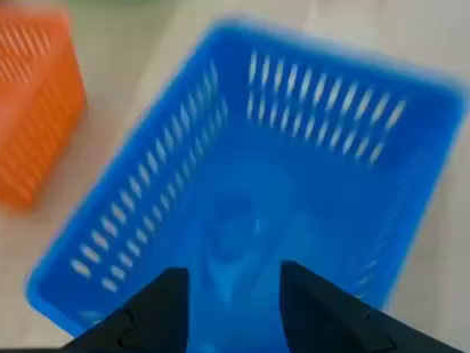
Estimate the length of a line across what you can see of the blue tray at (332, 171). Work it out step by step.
Real size ≈ 11.7 cm
Opposite edges: (140, 123), (387, 296)
Size in pixels = √((387 − 140)² + (296 − 123)²) = 302 px
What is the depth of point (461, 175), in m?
0.187
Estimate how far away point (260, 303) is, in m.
0.175
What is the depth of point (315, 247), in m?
0.182
